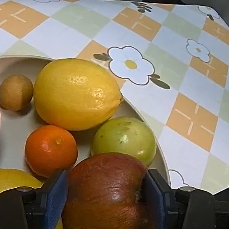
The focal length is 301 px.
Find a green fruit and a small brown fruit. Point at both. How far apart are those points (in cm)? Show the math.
Green fruit: pixel (123, 139), depth ≈ 20.7 cm
Small brown fruit: pixel (15, 93), depth ≈ 21.8 cm
Gap in the image plane ≈ 8.6 cm
Depth gap = 21.8 − 20.7 = 1.1 cm
Distance = √(gap in the image plane² + depth gap²) = √(8.6² + 1.1²) = 8.7 cm
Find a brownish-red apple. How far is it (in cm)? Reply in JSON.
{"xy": [108, 206], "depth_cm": 14.1}
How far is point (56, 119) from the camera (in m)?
0.205
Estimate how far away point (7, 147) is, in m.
0.211
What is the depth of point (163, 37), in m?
0.377
